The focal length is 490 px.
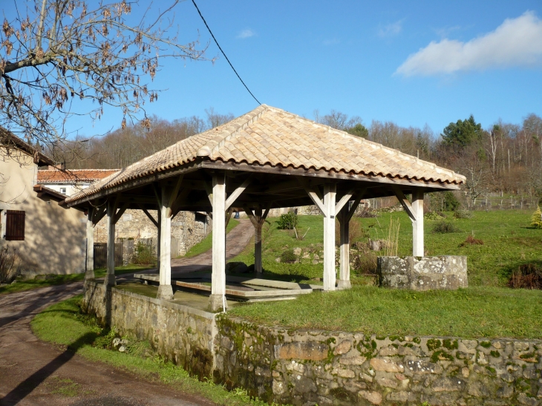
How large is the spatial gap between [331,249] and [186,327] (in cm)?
263

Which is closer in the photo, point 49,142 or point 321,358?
point 321,358

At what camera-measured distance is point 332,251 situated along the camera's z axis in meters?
8.15

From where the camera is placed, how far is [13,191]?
1892 cm

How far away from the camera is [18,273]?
746 inches

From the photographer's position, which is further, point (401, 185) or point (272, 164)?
point (401, 185)

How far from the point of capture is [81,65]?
6418 millimetres

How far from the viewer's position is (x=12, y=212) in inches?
738

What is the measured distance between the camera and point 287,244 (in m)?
22.7

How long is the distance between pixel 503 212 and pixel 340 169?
26.8 m

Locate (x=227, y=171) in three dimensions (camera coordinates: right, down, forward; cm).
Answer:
(-66, -48, 752)

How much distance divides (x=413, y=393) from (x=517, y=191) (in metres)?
44.3

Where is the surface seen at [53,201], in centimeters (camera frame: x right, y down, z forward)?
(-903, -6, 2039)

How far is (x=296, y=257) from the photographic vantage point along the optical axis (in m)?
19.8

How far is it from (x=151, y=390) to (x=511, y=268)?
35.7ft

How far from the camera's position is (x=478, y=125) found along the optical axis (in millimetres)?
58406

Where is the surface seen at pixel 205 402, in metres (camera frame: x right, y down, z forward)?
(-0.79, 2.41, 5.93)

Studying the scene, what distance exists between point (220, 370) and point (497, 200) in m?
37.2

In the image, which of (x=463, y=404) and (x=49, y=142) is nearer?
(x=463, y=404)

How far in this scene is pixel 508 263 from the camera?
14.2 meters

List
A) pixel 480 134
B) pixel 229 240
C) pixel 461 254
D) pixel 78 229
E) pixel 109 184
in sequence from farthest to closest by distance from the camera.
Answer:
1. pixel 480 134
2. pixel 229 240
3. pixel 78 229
4. pixel 461 254
5. pixel 109 184

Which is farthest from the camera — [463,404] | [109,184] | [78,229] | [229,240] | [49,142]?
[229,240]

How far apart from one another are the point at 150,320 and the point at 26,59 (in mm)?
4768
